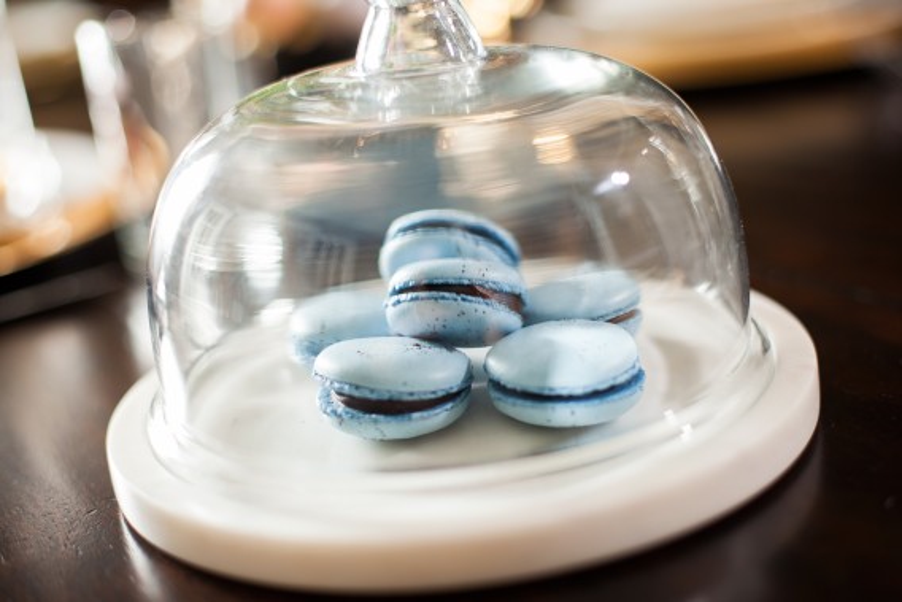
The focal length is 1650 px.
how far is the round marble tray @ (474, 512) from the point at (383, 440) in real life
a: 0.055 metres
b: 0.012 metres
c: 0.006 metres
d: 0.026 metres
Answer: a
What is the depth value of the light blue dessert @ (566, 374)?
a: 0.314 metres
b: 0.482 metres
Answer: b
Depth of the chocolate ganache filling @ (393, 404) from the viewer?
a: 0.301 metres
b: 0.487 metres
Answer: b
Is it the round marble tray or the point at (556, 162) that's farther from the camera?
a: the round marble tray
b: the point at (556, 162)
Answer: b
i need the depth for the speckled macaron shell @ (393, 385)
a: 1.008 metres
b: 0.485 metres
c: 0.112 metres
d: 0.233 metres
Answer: b
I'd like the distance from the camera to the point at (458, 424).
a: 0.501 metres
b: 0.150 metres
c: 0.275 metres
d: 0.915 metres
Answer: a
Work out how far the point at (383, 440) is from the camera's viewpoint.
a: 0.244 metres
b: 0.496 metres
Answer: b
